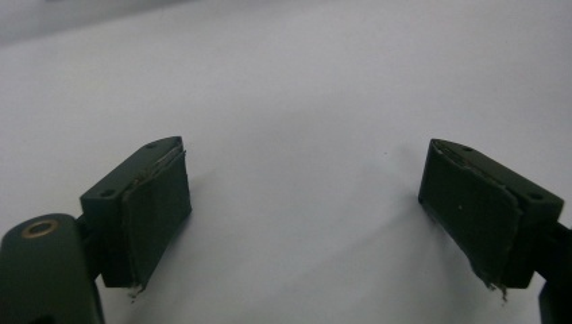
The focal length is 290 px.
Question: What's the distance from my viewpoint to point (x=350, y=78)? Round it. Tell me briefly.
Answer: Maybe 14 centimeters.

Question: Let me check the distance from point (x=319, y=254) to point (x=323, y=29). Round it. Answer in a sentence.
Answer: They're about 12 centimeters apart.

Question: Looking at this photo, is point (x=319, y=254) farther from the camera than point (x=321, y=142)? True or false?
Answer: False

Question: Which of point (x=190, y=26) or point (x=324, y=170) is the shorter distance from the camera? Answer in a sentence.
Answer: It looks like point (x=324, y=170) is nearer.

